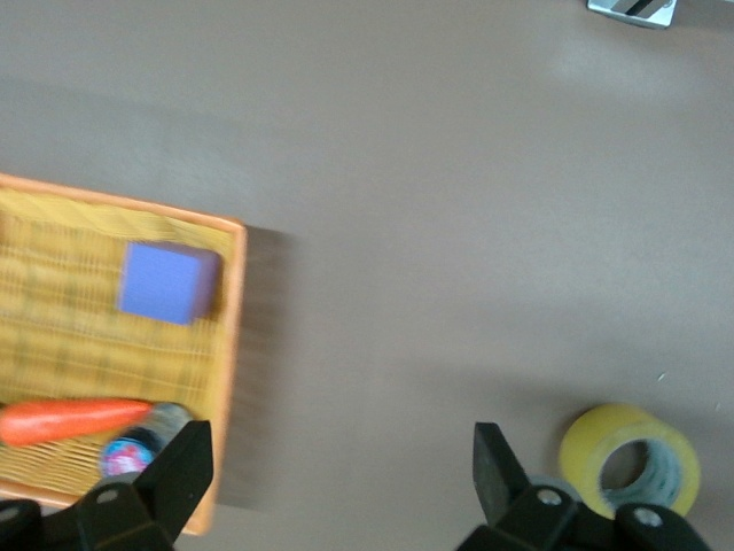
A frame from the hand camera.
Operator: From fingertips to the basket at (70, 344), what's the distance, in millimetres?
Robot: approximately 403 mm
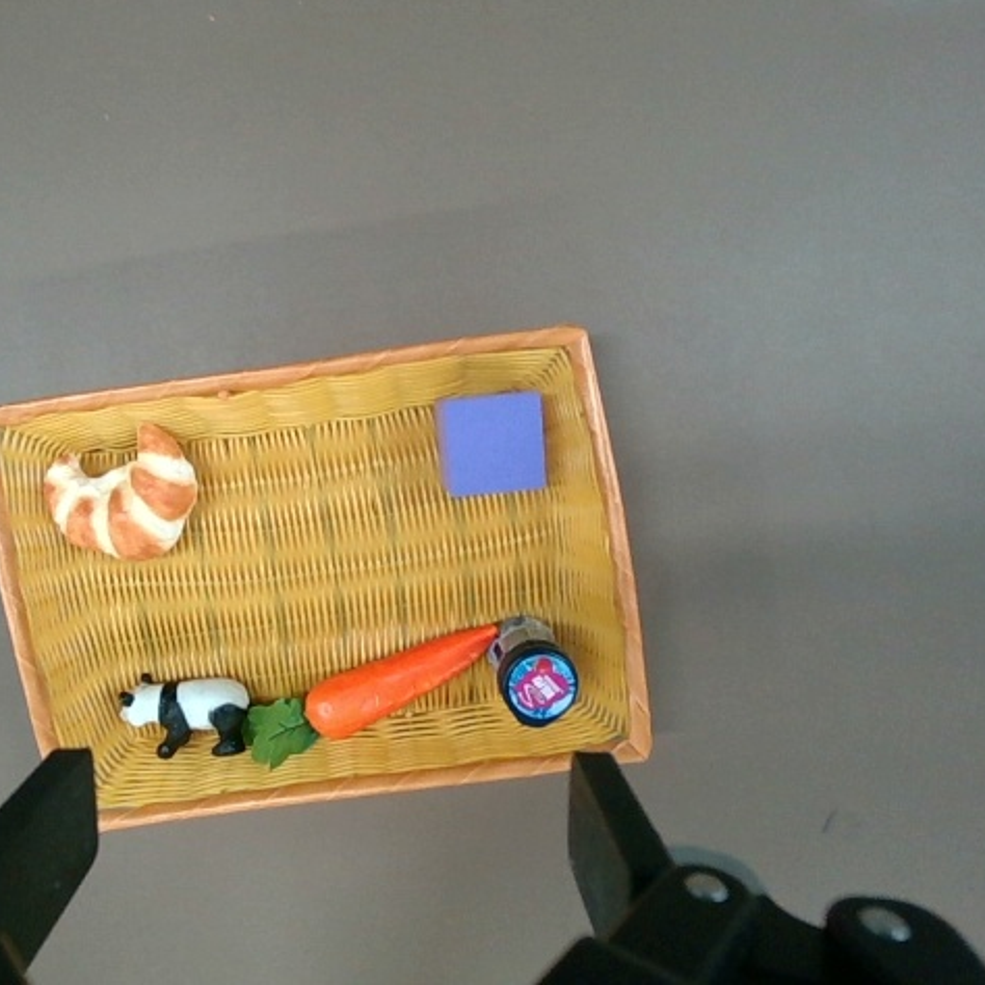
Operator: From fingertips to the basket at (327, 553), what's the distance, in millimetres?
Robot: approximately 405 mm
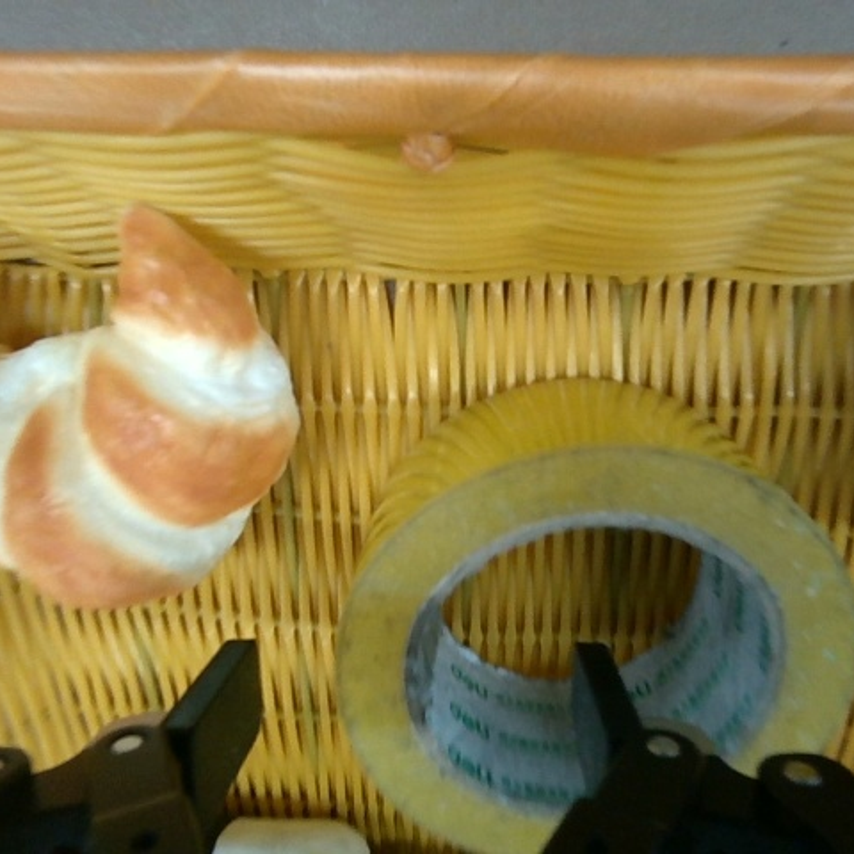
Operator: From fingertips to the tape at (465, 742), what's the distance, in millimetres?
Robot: approximately 21 mm
